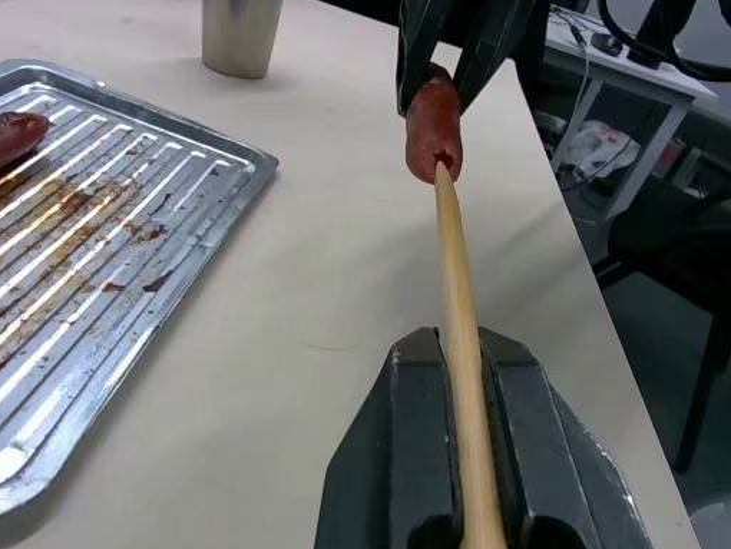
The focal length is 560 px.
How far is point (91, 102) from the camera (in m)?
0.307
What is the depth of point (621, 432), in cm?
24.2
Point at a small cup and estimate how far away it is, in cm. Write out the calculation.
Pixel: (245, 19)
Edges: (202, 22), (278, 22)
Apparent size = 278 − 202 = 76 px
Real size ≈ 5.3 cm
Depth = focal length × real size ÷ apparent size = 560 × 5.3 ÷ 76 = 39.1 cm
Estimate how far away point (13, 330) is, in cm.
18.4
